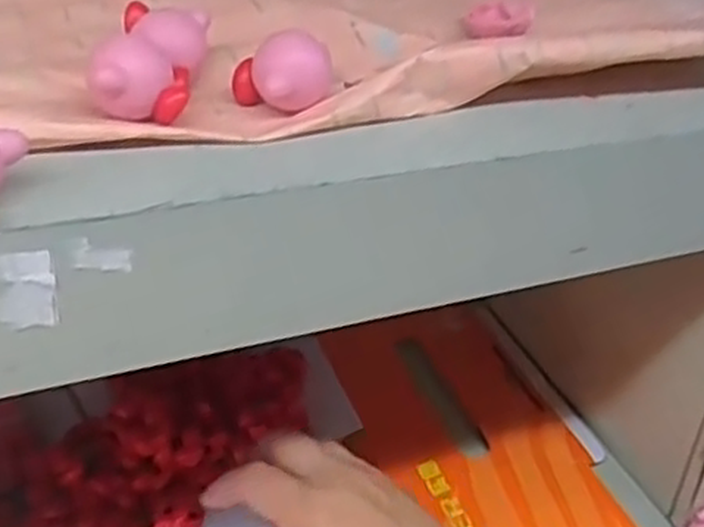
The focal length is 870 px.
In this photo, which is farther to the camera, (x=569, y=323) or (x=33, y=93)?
(x=569, y=323)

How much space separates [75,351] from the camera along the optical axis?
10.82 inches

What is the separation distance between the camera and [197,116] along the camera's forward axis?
0.310 metres

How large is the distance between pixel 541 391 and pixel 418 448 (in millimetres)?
102

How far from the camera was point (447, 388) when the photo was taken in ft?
1.932

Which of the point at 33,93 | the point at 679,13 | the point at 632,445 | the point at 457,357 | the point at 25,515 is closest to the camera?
the point at 33,93

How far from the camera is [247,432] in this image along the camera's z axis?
53.3 cm

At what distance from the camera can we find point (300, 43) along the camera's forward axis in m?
0.307

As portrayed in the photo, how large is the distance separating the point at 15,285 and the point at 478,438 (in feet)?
1.177

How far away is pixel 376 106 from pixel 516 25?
3.33 inches

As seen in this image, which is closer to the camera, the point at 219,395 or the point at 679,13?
the point at 679,13

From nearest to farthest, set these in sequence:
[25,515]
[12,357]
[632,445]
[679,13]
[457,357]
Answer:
[12,357], [679,13], [25,515], [632,445], [457,357]

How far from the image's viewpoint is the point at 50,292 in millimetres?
261

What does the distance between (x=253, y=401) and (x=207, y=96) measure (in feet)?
0.888

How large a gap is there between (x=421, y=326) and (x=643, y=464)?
0.183 metres

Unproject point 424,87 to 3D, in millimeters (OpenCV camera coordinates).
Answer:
(27, -66, 320)

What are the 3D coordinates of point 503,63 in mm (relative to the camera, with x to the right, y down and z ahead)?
(57, -75, 321)

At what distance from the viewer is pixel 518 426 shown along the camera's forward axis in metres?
0.556

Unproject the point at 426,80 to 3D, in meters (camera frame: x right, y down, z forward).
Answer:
(0.028, -0.068, 0.319)

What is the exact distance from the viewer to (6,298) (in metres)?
0.257

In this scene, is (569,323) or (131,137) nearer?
(131,137)

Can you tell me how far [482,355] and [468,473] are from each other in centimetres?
11.1

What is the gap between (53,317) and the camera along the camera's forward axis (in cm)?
26.5
